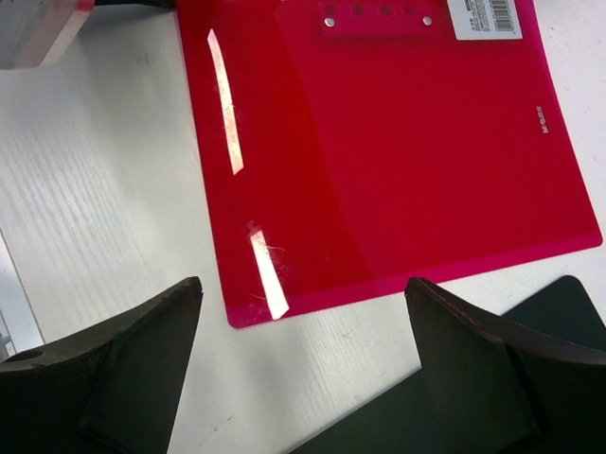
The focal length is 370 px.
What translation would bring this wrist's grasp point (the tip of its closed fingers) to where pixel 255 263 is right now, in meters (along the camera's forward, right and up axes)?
(0.088, -0.031, 0.002)

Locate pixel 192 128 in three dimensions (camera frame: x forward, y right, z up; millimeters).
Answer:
(249, -77, 68)

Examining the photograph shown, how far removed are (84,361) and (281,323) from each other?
0.545 feet

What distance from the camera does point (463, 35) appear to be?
32.3 centimetres

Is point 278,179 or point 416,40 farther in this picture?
point 416,40

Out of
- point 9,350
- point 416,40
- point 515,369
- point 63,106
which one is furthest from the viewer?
point 416,40

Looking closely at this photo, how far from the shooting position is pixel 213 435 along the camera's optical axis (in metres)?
0.210

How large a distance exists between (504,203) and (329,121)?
0.500ft

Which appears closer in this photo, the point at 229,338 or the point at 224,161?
the point at 229,338

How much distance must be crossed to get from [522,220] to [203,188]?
243 millimetres

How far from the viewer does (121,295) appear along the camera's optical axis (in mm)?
216

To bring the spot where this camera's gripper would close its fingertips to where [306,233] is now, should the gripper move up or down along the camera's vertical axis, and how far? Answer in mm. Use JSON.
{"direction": "up", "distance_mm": 21}

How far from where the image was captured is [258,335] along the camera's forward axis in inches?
8.97

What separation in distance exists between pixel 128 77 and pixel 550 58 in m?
0.363

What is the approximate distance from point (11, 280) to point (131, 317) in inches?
6.13

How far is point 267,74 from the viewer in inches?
10.63

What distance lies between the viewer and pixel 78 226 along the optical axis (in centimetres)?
21.9

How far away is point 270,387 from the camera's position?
0.223 metres

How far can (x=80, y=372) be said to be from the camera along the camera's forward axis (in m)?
0.070

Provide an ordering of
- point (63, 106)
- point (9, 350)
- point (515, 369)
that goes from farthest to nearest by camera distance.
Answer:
1. point (63, 106)
2. point (9, 350)
3. point (515, 369)

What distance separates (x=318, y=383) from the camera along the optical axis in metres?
0.229

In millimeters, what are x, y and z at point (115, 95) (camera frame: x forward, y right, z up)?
(242, -126, 88)

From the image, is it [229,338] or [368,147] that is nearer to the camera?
[229,338]

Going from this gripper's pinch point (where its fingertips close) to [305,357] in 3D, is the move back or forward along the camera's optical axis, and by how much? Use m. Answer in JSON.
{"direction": "forward", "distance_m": 0.082}

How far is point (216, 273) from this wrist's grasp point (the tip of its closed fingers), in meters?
0.098

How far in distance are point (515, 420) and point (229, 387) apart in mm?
177

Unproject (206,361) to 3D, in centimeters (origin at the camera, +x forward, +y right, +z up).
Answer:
(21.8, -5.9, -7.8)
